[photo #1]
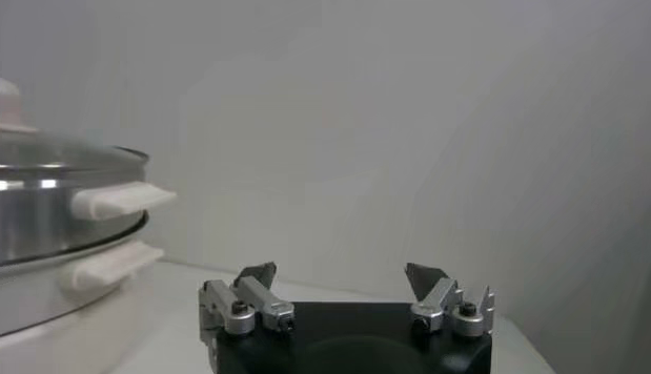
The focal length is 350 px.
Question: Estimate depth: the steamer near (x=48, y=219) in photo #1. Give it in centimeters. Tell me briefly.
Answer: Around 25.8 centimetres.

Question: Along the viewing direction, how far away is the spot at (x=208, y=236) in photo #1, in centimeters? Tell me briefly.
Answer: It's 63.1 centimetres away.

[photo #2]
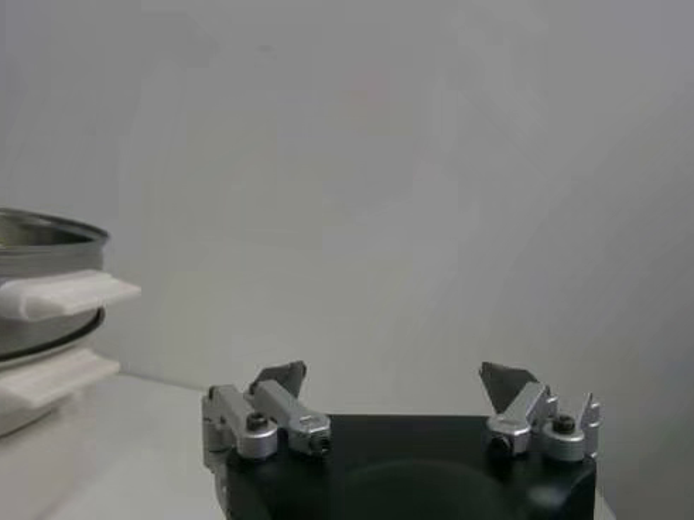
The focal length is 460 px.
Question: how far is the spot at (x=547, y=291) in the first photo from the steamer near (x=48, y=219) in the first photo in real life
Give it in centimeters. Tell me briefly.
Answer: ~66.8 centimetres

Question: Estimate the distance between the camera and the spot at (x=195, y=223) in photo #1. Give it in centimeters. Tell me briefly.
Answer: I'd estimate 63.2 centimetres.

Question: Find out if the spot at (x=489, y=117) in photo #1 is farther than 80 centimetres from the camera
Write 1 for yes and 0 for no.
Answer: 0

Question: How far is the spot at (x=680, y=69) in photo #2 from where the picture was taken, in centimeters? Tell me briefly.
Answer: Looks like 50.9 centimetres.

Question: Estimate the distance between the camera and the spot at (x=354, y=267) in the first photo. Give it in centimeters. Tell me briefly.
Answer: Roughly 60.2 centimetres from the viewpoint.

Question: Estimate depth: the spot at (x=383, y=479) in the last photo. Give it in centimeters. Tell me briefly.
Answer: Looks like 10.9 centimetres.

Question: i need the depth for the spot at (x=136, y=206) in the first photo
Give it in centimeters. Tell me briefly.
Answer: About 28.6 centimetres from the camera.

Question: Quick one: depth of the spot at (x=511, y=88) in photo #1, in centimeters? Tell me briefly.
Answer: I'd estimate 53.0 centimetres.

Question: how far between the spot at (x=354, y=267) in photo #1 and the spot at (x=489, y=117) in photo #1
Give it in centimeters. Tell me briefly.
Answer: About 33.1 centimetres.

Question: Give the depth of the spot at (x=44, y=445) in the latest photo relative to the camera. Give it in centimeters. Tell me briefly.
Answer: Approximately 34.7 centimetres.

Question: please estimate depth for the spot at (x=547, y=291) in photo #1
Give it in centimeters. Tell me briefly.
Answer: Estimated at 56.3 centimetres.

